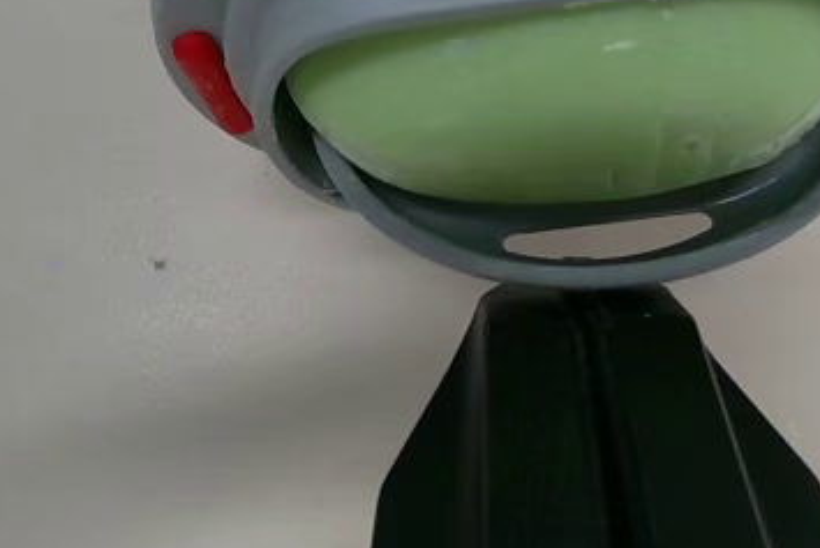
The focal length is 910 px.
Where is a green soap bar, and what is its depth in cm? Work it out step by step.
Pixel: (634, 98)
Opposite edges: (564, 11), (587, 199)
Size in the image = sqrt((587 - 564)^2 + (199 - 11)^2) = 189 px
Actual size ≈ 1.6 cm
Distance = focal length * actual size / size in the image = 910 * 1.6 / 189 = 7.7 cm
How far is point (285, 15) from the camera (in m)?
0.067
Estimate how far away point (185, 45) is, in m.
0.079
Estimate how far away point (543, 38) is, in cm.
7.0
